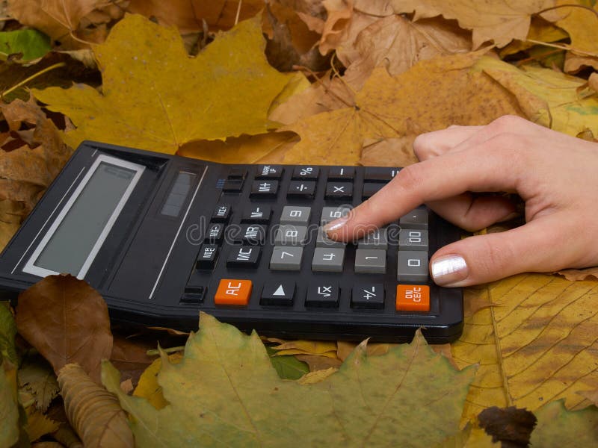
The fallen leaf at (172, 89) lies at roughly 0.528 meters from the camera.
